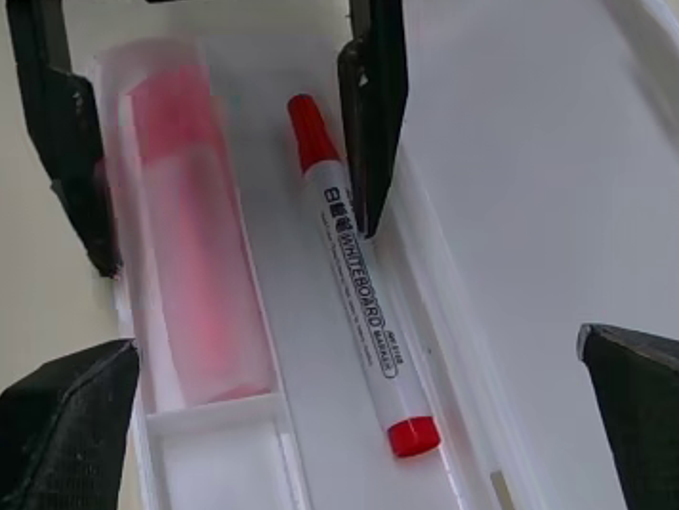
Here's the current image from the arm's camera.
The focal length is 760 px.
From the viewpoint, the red-capped white marker at (x=365, y=295) is farther than the white hinged plastic case at (x=609, y=167) by approximately three centimetres.
The depth of the flat pink highlighter at (x=191, y=270) is twenty-one centimetres.
The spot at pixel (x=636, y=350) lies at roughly nine centimetres from the camera.
The spot at pixel (x=151, y=199) lies at roughly twenty-two centimetres from the camera.
Looking at the spot at pixel (x=489, y=14) and the spot at pixel (x=142, y=507), what sits nearer the lens is the spot at pixel (x=142, y=507).
The flat pink highlighter at (x=191, y=270) and the red-capped white marker at (x=365, y=295) sit about five centimetres from each other.
